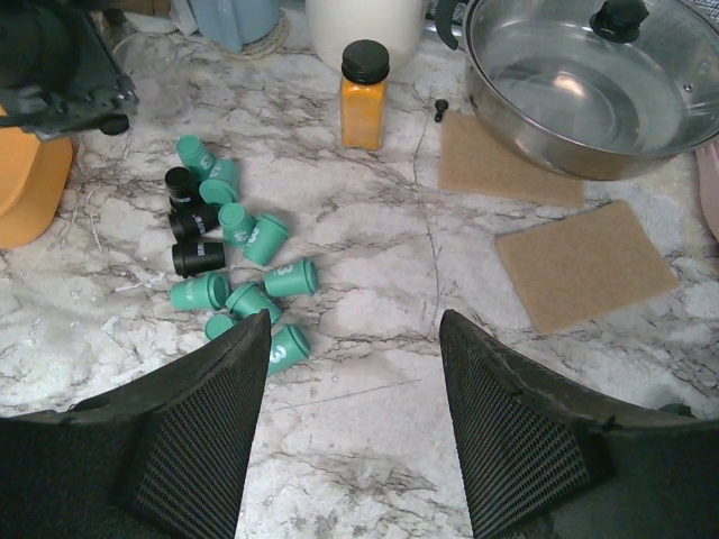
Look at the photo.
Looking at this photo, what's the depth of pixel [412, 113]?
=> Pixel [412, 113] is at a depth of 19.6 inches.
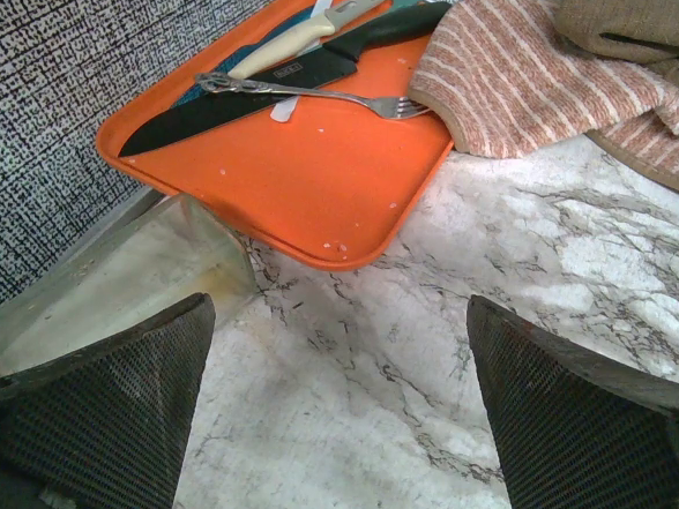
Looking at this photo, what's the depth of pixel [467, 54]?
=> Pixel [467, 54] is at a depth of 12.8 inches.
